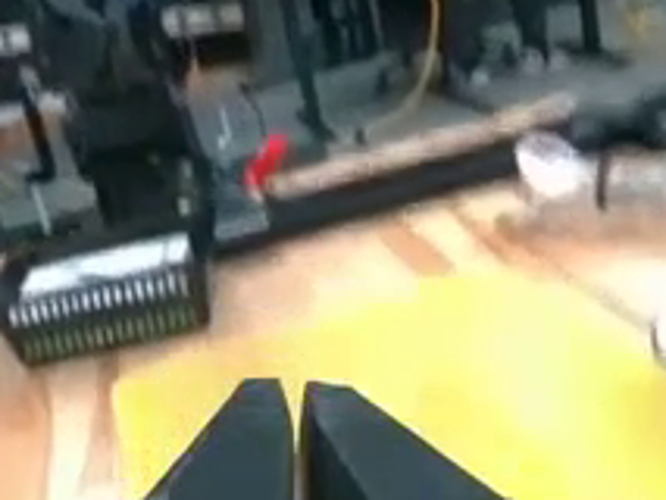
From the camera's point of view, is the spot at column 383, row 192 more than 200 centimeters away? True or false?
False
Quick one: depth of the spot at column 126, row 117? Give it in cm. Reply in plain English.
Somewhere near 70.9 centimeters.
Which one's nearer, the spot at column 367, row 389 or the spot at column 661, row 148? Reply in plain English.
Closer: the spot at column 367, row 389
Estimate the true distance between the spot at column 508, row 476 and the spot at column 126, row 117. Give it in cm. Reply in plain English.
I'd say 40.4 centimeters.
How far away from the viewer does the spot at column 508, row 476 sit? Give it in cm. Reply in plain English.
I'd say 42.2 centimeters.
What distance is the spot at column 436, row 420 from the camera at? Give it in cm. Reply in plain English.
The spot at column 436, row 420 sits about 47.6 centimeters away.
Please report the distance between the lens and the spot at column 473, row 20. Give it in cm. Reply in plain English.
482.2 centimeters from the camera.
